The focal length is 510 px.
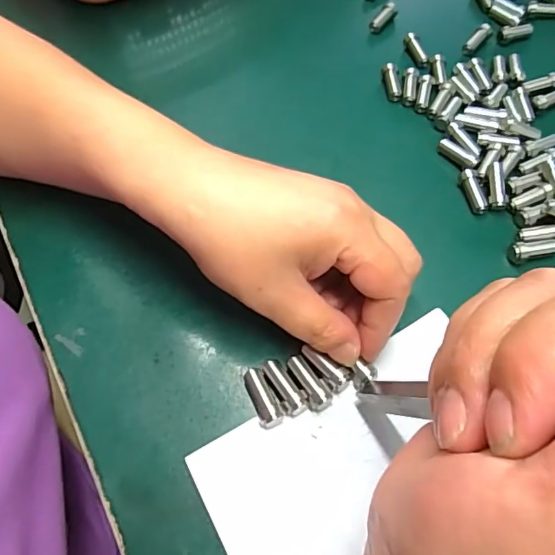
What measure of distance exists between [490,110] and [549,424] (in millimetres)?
267

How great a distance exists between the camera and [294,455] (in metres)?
0.231

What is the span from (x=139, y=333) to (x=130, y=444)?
0.169ft

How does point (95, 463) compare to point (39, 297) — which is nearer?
point (95, 463)

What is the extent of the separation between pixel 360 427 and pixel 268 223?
0.340 feet

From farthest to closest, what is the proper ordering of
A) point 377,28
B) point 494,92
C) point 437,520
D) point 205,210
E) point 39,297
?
point 377,28 → point 494,92 → point 39,297 → point 205,210 → point 437,520

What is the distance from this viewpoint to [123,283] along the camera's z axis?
275 millimetres

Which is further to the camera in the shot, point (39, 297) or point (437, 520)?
point (39, 297)

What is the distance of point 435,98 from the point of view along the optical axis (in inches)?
12.76

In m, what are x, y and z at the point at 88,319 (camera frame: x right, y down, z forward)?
(-0.094, 0.020, 0.266)

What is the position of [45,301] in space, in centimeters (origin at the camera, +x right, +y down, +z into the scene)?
(-11.8, 1.2, 27.4)

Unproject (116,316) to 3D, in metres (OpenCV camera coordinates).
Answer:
(-0.080, 0.019, 0.266)

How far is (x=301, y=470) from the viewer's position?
0.228 meters

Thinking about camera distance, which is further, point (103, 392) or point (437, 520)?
point (103, 392)

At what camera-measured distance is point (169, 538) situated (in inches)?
8.65

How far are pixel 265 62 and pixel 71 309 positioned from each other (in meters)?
0.267

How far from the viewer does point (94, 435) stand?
0.241 m

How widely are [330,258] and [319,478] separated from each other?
9.6cm

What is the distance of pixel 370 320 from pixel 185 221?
0.092 m

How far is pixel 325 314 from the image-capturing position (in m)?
0.227

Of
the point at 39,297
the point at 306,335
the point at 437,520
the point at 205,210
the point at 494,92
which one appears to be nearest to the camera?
the point at 437,520

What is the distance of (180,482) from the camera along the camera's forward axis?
0.228 m

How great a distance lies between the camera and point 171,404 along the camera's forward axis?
24.5cm
